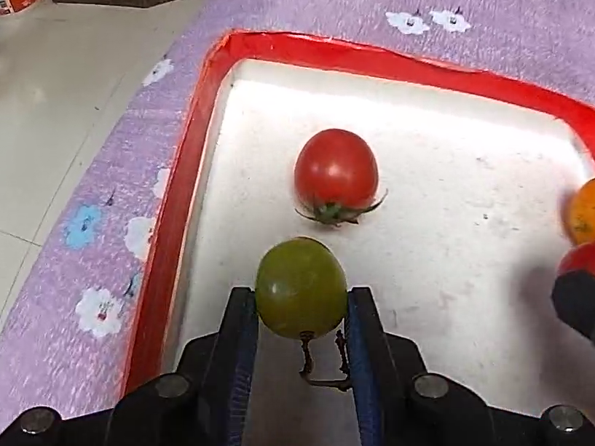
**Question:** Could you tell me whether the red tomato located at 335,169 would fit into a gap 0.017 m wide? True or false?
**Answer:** False

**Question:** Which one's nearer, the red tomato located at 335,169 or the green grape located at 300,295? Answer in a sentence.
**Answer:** The green grape is closest.

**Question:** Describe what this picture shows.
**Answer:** A black gripper has its fingers around a small round green fruit over a white tray with a red rim, with a red tomato nearby and a purple floral cloth underneath.

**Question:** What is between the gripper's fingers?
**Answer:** A small green tomato-like fruit

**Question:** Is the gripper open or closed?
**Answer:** The gripper is partly closed, with its fingers against the sides of an object.

